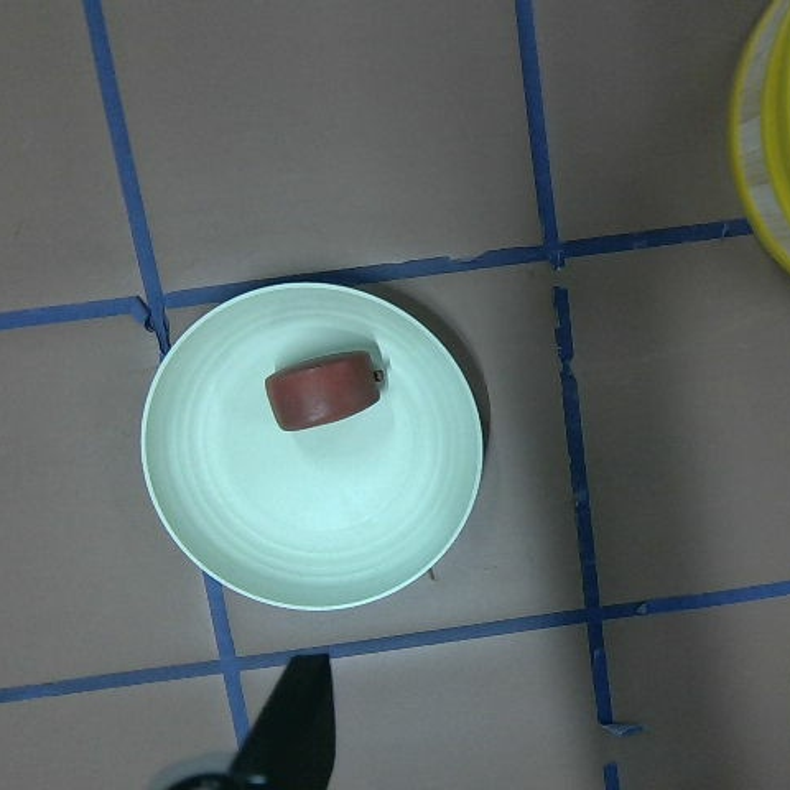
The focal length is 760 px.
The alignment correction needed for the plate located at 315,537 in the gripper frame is 13.1 centimetres to the left and 6.6 centimetres down.
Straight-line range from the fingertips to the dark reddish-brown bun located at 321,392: 29.6 centimetres.
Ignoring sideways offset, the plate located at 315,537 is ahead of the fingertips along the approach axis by 32.0 centimetres.
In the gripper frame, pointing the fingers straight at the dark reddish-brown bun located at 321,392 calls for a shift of 11.3 centimetres to the left and 3.2 centimetres up.
